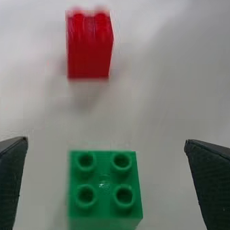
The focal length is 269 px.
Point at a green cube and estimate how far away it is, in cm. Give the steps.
Pixel: (104, 193)
Endpoints: (68, 194), (140, 194)
Size in pixels = 140 - 68 = 72 px
Physical size ≈ 3.3 cm
Distance = focal length · physical size / size in pixels = 269 · 3.3 / 72 = 12.3 cm
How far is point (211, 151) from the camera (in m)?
0.086
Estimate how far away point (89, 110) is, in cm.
19.3
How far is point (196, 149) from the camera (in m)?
0.097
